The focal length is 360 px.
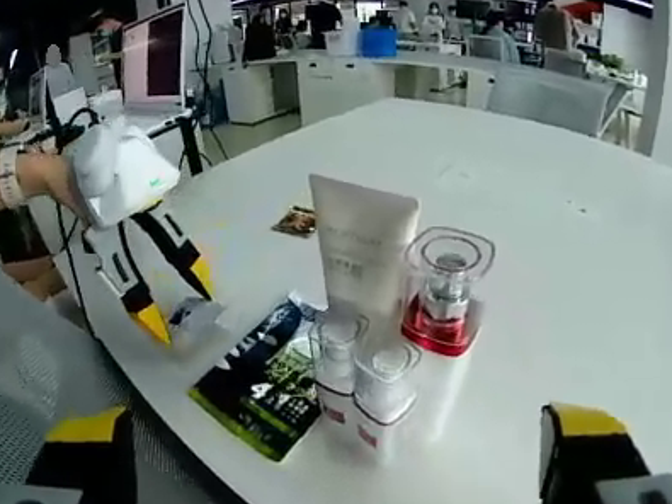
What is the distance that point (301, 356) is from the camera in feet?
1.02

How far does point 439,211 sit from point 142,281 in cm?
40.3

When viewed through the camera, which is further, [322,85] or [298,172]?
[322,85]

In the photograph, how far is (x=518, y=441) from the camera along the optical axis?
0.22 m

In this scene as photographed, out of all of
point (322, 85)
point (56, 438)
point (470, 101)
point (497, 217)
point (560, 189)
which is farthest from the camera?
point (322, 85)

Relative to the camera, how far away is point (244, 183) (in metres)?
0.65

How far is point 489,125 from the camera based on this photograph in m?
0.90

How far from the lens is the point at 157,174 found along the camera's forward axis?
0.23 meters

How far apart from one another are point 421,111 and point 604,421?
1.08 m

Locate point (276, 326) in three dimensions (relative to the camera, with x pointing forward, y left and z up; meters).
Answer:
(0.344, 0.059, -0.073)

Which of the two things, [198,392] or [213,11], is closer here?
[198,392]

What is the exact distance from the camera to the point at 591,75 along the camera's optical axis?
9.052 ft

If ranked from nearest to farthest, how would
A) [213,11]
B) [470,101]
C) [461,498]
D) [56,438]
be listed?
1. [56,438]
2. [461,498]
3. [470,101]
4. [213,11]

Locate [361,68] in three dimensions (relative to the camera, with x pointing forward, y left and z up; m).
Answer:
(2.609, -0.203, 1.467)

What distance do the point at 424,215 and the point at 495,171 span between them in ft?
0.78

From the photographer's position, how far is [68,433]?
71mm

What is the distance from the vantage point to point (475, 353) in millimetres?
300

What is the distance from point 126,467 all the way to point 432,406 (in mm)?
171

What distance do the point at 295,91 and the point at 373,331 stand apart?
3884 mm

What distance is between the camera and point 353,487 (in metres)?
0.21

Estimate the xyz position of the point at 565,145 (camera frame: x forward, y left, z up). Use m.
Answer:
(0.760, -0.593, 0.276)

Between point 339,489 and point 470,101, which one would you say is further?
point 470,101

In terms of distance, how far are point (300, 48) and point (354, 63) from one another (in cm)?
146.9
